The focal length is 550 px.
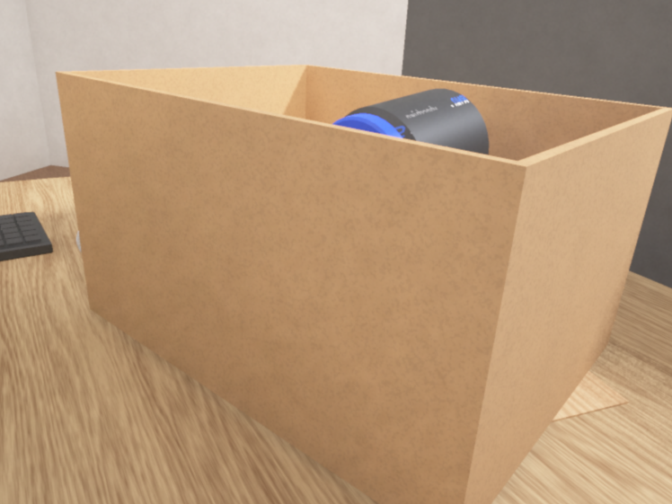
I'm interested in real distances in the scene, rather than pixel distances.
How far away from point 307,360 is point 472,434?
0.112m

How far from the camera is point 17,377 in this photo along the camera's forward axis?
1.427ft

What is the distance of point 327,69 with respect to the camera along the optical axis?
0.639m

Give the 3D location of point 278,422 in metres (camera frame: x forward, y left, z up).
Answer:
(0.380, 0.040, -0.119)

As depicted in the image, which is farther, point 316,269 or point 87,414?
point 87,414

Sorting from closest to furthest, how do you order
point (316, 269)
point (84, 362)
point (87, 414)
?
point (316, 269), point (87, 414), point (84, 362)

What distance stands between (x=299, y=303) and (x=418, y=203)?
110mm

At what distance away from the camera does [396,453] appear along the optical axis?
0.312 meters

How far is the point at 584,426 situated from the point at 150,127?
1.267 feet

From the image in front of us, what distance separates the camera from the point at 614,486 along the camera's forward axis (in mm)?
357

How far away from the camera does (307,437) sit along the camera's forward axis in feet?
1.190

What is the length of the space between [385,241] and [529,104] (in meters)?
0.300

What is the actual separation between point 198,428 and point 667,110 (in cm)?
42.7

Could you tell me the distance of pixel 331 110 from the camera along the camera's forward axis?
652 mm

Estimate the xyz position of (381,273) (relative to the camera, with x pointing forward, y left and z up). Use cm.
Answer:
(28.3, -2.4, -1.1)

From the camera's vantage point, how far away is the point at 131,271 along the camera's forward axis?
1.507 feet

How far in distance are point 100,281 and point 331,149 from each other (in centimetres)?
31.8

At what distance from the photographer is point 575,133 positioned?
48.1 cm

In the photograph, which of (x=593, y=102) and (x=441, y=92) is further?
(x=593, y=102)

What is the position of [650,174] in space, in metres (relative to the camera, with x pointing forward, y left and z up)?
(0.437, -0.253, 0.062)

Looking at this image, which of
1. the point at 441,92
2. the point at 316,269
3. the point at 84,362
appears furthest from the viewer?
the point at 84,362

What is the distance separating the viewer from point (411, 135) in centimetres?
37.0
